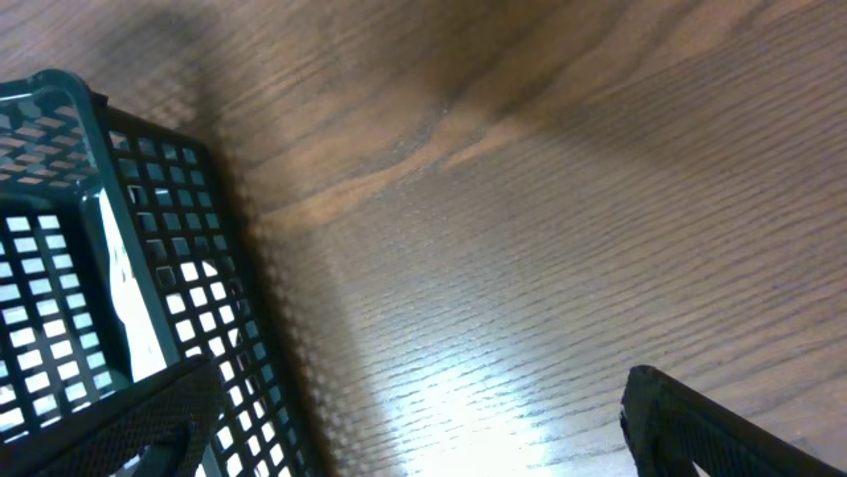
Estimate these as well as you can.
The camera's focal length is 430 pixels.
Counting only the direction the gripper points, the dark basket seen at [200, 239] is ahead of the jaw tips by 118 mm.
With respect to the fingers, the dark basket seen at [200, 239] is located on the left.
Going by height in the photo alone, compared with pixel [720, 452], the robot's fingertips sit higher.
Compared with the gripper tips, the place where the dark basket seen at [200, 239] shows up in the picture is higher.
